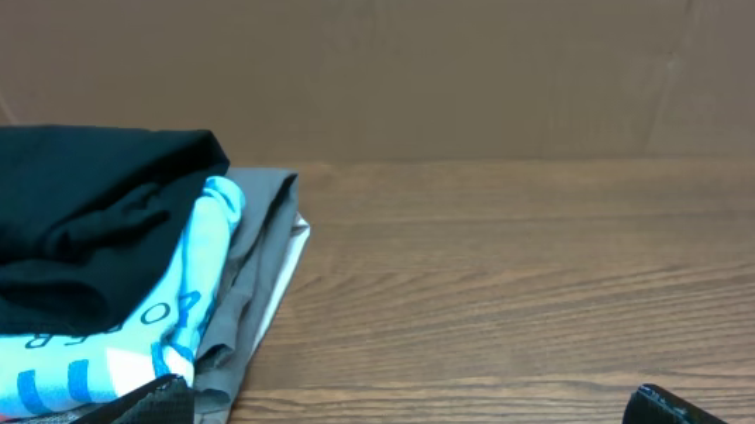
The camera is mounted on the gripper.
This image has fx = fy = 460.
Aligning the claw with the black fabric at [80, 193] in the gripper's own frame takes 0.198 m to the left and 0.022 m down.
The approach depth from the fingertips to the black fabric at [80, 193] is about 0.183 m.
